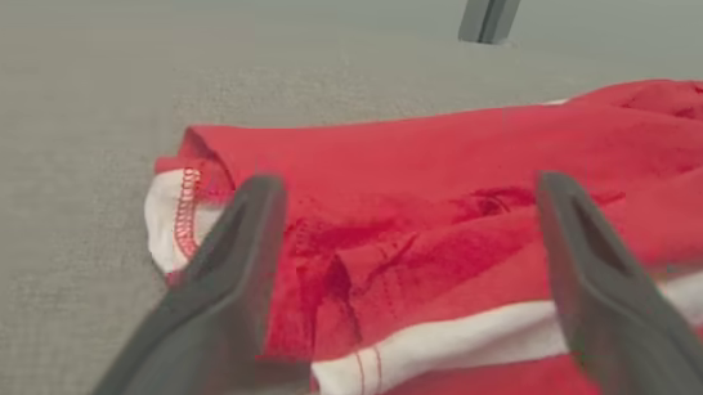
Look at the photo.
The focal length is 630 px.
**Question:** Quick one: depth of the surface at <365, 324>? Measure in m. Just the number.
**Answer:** 0.189

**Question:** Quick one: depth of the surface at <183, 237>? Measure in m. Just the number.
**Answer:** 0.227

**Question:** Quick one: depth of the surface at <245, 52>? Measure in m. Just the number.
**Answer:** 0.359

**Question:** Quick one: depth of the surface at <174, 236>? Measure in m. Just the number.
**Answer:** 0.228

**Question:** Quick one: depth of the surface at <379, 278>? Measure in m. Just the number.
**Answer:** 0.194

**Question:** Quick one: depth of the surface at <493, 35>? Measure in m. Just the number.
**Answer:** 0.776

